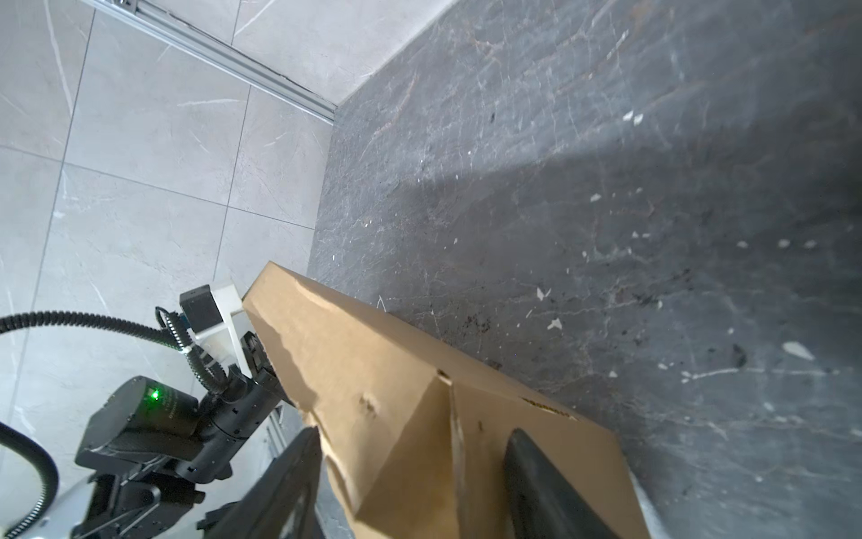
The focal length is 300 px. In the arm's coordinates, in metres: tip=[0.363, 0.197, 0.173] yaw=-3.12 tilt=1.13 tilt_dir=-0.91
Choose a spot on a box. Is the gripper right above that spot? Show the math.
Box: at (429, 468)
Where the gripper would land: (408, 442)
Gap right in the image ≈ 0.008 m
Gap up in the image ≈ -0.006 m
Image right, in the arm's axes = (cos(yaw), sin(yaw)) = (cos(-3.12), sin(-3.12)) = (-1.000, -0.022)
Image up, in the arm's axes = (-sin(yaw), cos(yaw)) = (0.022, -1.000)
Move = gap right * image right + gap up * image up = 0.008 * (-1.000, -0.022) + (-0.006) * (0.022, -1.000) = (-0.008, 0.006) m
New position = tip + move = (0.363, 0.197) + (-0.008, 0.006) = (0.355, 0.203) m
Length of the move = sqrt((-0.008)^2 + 0.006^2) = 0.010 m
Lined up (within 0.02 m)? 0.010 < 0.02, so yes
